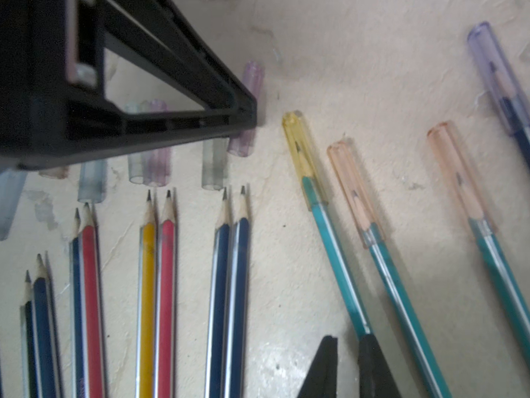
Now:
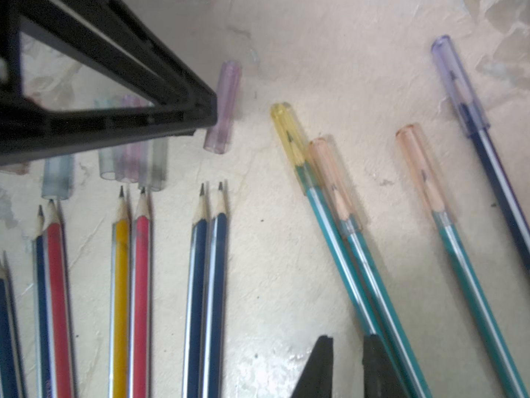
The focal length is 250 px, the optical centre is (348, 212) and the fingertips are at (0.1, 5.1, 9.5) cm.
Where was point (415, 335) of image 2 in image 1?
[448, 356]
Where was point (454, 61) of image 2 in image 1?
[495, 51]
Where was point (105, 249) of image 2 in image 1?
[134, 252]
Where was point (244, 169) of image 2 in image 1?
[266, 173]
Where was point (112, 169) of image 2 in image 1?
[141, 173]
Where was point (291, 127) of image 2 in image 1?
[301, 137]
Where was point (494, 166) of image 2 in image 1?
out of view
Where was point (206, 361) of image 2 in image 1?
[227, 369]
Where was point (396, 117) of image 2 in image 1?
[427, 114]
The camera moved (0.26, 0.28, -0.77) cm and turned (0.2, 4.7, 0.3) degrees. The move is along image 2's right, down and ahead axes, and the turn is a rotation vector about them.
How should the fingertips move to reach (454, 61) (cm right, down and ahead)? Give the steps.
Match in image 1: (495, 51)
Lens distortion: small
Corrected for the turn = (495, 51) rotated by (-0.2, -4.7, -0.3) degrees = (468, 58)
Parallax in x = 468 - 454 = 14 px
Pixels from centre = 468 - 348 = 120 px
Depth = (focal length * move right - pixels from centre * move ahead) / parallax = (250 * 0.26 - 120 * (-0.77)) / 14 = (65 - (-92.4)) / 14 = 157.4 / 14 = 11.2 cm
Right of the camera ≈ 4.8 cm
Down from the camera ≈ -6.3 cm
From the fingertips = (right, down, depth) - fingertips = (4.8, -6.3, 11.2) - (0.1, 5.1, 9.5) = (4.7, -11.4, 1.7) cm
Would closing now pinch that exact spot? no
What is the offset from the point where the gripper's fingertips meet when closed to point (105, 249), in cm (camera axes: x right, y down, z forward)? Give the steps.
Match in image 1: (134, 252)
Lens distortion: small
Corrected for the turn = (134, 252) rotated by (-0.2, -4.7, -0.3) degrees = (96, 257)
Parallax in x = 96 - 105 = -9 px, too small to triangulate
Depth ≈ 14.0 cm
Right of the camera = (x - centre x) * depth / focal length = (105 - 348) * 14.0 / 250 = -13.6 cm
Down from the camera = (y - centre y) * depth / focal length = (249 - 212) * 14.0 / 250 = 2.1 cm
From the fingertips = (right, down, depth) - fingertips = (-13.6, 2.1, 14.0) - (0.1, 5.1, 9.5) = (-13.7, -3.0, 4.5) cm
Would closing now pinch that exact spot? no
